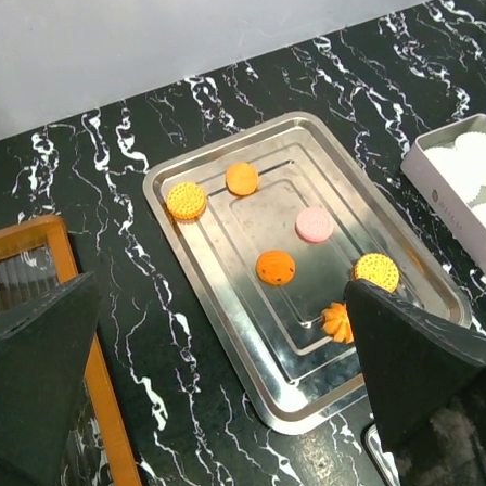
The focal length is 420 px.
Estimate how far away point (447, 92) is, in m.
0.62
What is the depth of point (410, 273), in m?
0.48
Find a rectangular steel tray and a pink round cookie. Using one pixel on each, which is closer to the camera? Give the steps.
Rectangular steel tray: pixel (239, 328), depth ≈ 44.9 cm
Pink round cookie: pixel (315, 222), depth ≈ 50.7 cm
Comparison: 44.9 < 50.7
Answer: rectangular steel tray
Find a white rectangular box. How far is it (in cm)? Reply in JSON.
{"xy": [446, 214], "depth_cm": 50.6}
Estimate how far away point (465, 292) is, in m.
0.47
